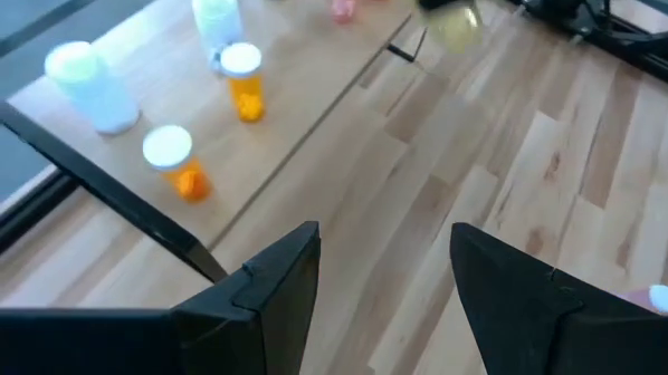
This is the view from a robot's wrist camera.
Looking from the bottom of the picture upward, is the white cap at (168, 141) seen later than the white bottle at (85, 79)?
no

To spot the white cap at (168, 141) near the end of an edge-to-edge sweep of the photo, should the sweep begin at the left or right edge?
right

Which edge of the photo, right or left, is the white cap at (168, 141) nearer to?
left

